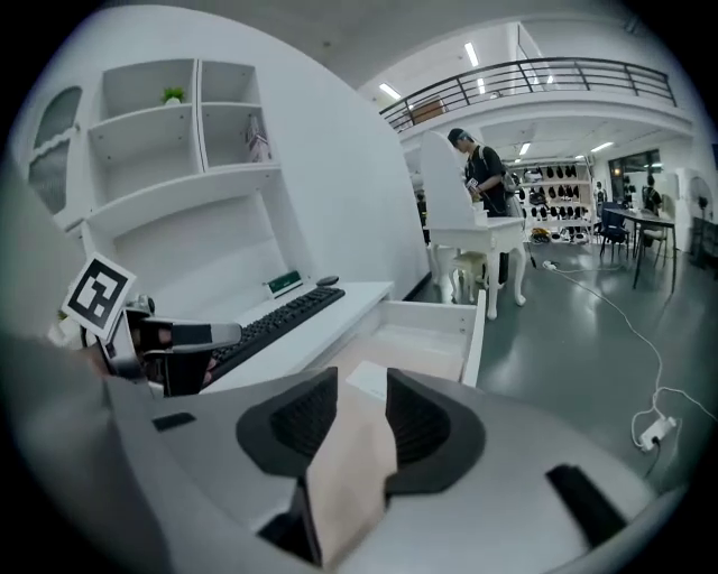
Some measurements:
The real-world distance between the point at x=264, y=233 and the point at x=423, y=150 is approximately 1.52m.
The real-world distance between the point at x=370, y=233 and the point at x=460, y=196 is approximately 0.75m.
The real-world distance between the point at x=488, y=296 and the point at x=264, y=378 is approximately 1.94m.
Measured from the camera, the point at x=370, y=233 is 1.21m away.
Between the point at x=417, y=181 and the point at x=264, y=233, the one more in the foreground is the point at x=264, y=233.
